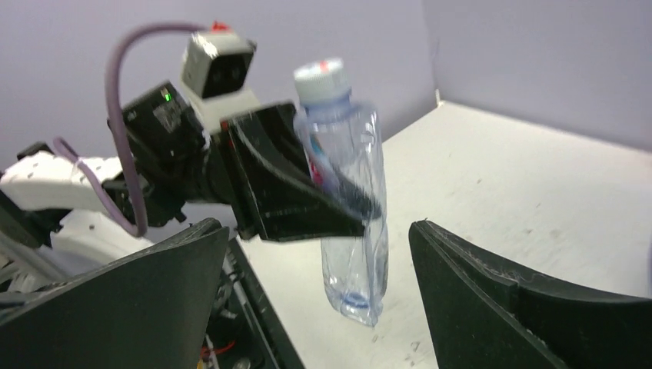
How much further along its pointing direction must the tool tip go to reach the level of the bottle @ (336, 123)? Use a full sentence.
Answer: The along-axis distance from the fingertips to the bottle @ (336, 123) works out to 6.7 centimetres.
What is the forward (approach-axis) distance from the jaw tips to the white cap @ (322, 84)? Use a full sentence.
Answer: In the pointing direction, the distance still to close between the jaws and the white cap @ (322, 84) is 7.9 centimetres.
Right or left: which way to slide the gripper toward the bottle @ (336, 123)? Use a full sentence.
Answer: Relative to the gripper, the bottle @ (336, 123) is on the right.
